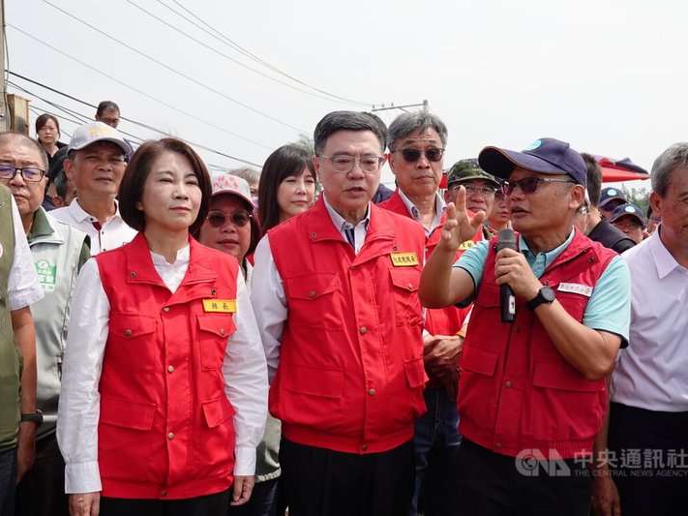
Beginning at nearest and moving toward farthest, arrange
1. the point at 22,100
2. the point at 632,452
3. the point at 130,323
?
the point at 130,323, the point at 632,452, the point at 22,100

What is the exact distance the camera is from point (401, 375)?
9.45 ft

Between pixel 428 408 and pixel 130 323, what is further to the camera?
pixel 428 408

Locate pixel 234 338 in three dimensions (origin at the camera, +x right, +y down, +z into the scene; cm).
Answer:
(-48, 36, 277)

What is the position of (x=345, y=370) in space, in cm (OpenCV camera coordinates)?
(1, 50, 279)

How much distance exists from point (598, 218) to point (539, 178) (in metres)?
1.97

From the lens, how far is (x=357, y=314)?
2.84 metres

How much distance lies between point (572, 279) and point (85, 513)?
7.14 ft

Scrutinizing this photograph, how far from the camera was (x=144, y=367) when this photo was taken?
8.15 ft

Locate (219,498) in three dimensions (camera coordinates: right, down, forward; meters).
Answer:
(-0.52, 1.01, 2.62)

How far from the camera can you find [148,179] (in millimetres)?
2737

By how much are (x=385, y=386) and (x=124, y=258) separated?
1264 mm

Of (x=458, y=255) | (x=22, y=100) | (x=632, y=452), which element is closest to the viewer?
(x=632, y=452)

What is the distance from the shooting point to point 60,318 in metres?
3.11

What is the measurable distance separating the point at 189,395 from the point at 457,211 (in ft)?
4.49

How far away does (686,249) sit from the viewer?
125 inches

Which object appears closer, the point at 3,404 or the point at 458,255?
the point at 3,404

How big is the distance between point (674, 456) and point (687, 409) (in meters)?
0.24

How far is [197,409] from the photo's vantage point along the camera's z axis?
2.56m

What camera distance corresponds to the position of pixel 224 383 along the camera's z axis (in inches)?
109

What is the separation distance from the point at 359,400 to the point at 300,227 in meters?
0.86

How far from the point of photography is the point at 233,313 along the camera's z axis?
2.74 m

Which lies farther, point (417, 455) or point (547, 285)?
point (417, 455)
